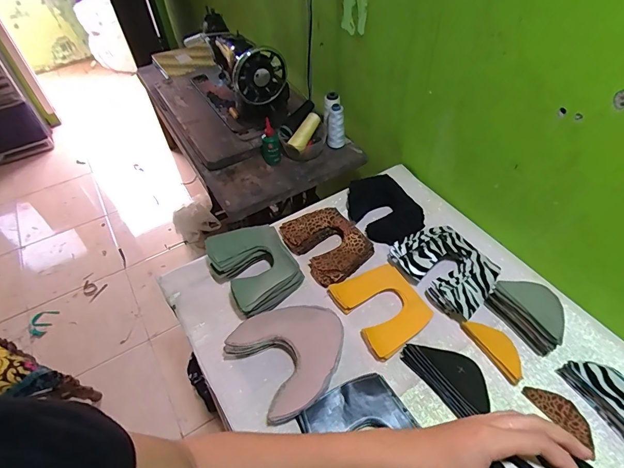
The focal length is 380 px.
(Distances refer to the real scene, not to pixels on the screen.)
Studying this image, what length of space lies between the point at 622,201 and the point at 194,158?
0.908 meters

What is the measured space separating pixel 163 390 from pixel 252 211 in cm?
88.5

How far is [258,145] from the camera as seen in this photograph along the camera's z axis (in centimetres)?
101.5

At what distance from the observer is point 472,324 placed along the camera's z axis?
0.640 meters

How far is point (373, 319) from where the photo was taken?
676mm

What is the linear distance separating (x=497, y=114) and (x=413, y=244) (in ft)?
0.877

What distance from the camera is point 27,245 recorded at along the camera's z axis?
77.03 inches

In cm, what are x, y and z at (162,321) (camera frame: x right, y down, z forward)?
(-60.8, 35.8, 155.0)

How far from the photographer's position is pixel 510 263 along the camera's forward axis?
72.4 centimetres

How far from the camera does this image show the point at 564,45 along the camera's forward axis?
523mm

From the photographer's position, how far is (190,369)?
1329 millimetres

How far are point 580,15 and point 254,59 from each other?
659 millimetres

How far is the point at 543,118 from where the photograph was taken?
58.2cm

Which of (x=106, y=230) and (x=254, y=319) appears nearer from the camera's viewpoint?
(x=254, y=319)

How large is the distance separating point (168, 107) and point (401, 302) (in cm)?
92.6

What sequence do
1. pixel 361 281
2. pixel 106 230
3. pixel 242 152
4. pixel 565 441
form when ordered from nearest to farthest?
pixel 565 441
pixel 361 281
pixel 242 152
pixel 106 230

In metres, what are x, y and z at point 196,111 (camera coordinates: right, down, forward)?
(-0.353, -0.376, 1.162)

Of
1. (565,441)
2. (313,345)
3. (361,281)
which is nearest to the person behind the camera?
(565,441)

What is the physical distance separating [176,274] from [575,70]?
0.731 meters

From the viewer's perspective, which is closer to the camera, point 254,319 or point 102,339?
point 254,319

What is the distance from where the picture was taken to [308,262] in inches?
30.05

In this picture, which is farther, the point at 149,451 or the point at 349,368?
the point at 349,368

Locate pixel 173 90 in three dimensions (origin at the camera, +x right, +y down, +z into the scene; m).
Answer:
(-0.460, -0.477, 1.264)
